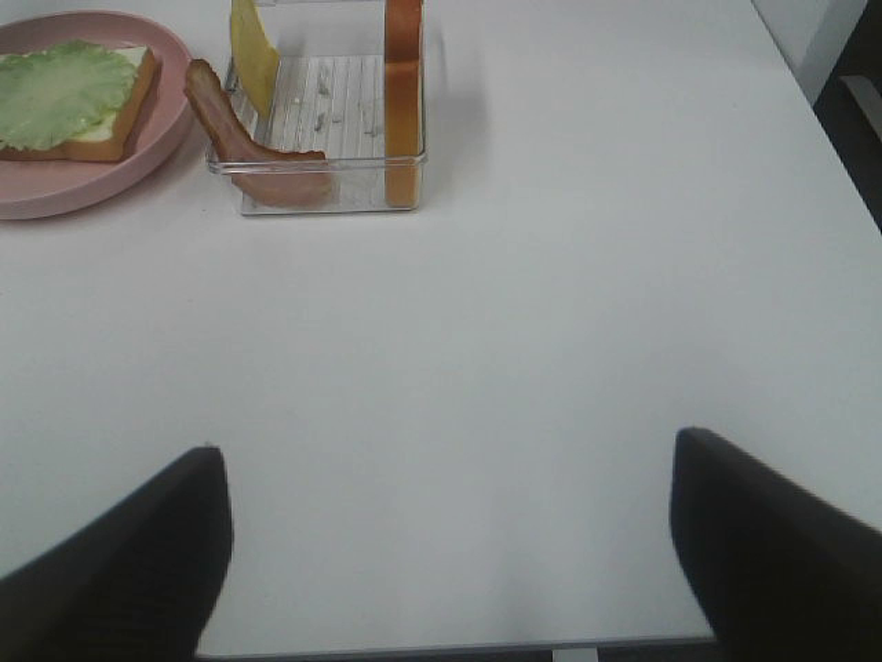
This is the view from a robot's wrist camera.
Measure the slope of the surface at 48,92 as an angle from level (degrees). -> 3°.
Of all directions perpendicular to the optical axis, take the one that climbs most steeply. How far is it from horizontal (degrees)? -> 33°.
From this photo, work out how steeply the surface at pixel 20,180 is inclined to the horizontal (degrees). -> 1°.
